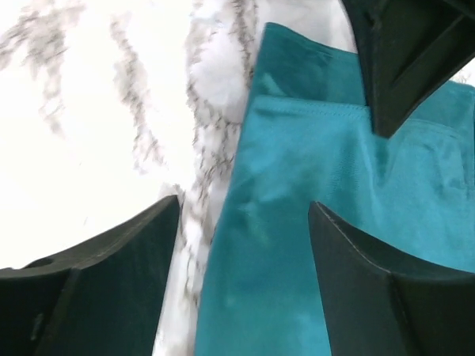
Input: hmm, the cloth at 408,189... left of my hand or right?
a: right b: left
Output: a
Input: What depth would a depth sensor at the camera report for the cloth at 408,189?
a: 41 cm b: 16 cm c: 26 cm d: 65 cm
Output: c
